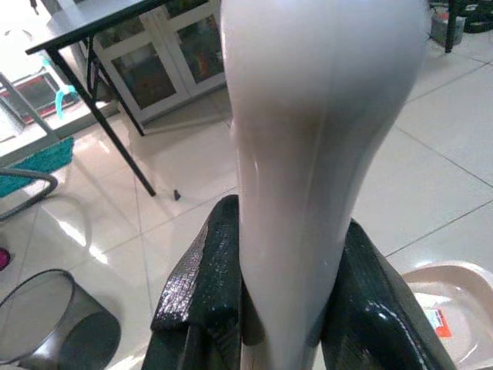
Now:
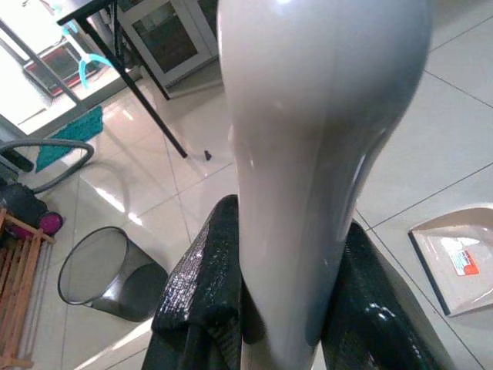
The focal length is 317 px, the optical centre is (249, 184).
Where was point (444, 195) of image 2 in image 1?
[414, 249]
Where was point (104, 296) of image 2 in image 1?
[36, 353]
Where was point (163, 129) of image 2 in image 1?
[132, 166]
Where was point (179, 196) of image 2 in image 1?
[143, 237]
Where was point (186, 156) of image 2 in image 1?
[155, 194]
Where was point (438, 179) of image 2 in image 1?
[409, 232]
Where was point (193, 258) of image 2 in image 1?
on the gripper
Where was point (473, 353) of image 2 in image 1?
out of view
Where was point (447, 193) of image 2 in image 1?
[417, 247]
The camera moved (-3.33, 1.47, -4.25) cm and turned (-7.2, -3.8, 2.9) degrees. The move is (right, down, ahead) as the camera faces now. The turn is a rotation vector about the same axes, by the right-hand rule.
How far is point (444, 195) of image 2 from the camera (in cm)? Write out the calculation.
Match in image 1: (414, 249)
Lens distortion: small
Without the rotation = (414, 249) rotated by (7.2, 3.8, -2.9) degrees = (441, 201)
Disparity in y = 201 - 195 = 6 px, too small to triangulate
Depth by eye ~ 88.6 cm
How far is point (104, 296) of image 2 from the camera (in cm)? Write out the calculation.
Match in image 1: (36, 353)
Lens distortion: small
Without the rotation = (36, 353) rotated by (7.2, 3.8, -2.9) degrees = (83, 308)
Disparity in x = 83 - 104 = -21 px
Pixels from centre = 83 - 249 = -166 px
Depth = (focal length * move right - pixels from centre * move ahead) / disparity = (317 * (-3.33) - (-166) * (-4.25)) / (-21) = (-1055.61 - 705.5) / (-21) = -1761.11 / (-21) = 83.9 cm
